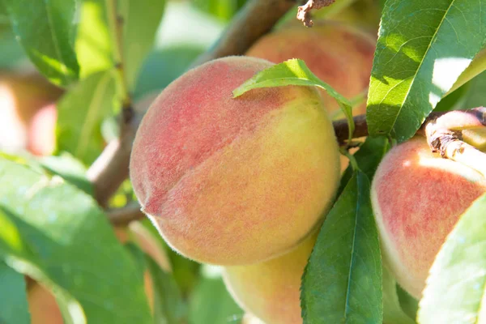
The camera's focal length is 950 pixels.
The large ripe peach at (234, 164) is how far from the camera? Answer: About 0.317 metres.
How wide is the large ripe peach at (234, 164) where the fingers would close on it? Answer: About 0.070 metres.
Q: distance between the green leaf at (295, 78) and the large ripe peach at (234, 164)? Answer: About 0.035 metres.
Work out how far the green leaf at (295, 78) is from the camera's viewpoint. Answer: About 0.318 metres.
